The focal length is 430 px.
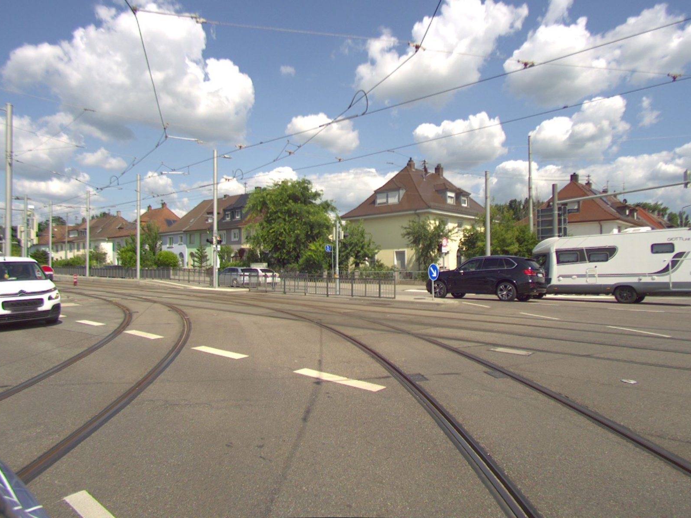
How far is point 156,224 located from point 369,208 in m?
43.9

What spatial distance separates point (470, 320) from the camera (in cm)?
1137

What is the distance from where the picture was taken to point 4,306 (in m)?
10.5

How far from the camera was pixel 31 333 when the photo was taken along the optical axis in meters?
9.32

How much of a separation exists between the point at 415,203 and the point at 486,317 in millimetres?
26679

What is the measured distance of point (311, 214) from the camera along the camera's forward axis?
135 feet

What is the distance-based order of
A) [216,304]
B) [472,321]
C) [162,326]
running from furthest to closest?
[216,304] > [472,321] > [162,326]

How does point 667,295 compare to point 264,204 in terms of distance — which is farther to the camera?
point 264,204

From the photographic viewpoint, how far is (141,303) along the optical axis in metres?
16.6

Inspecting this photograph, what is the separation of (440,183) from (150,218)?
52.7 m

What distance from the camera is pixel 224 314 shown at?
12564mm

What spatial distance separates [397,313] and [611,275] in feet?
34.3

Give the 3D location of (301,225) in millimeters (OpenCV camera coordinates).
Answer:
(-4171, -3026, 40617)

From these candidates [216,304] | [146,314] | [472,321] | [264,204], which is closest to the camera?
[472,321]

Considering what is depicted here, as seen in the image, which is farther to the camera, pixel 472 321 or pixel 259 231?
pixel 259 231

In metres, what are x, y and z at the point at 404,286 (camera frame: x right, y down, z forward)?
(4.62, 2.10, 34.00)

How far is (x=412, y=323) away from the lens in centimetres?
1052

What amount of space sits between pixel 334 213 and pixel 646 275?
32.9 metres

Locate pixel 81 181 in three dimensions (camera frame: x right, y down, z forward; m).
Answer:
(-13.87, -3.95, 22.44)

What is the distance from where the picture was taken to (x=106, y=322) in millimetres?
10844

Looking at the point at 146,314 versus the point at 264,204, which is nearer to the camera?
the point at 146,314

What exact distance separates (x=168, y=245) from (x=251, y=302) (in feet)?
170

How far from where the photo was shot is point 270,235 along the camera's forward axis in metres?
41.7
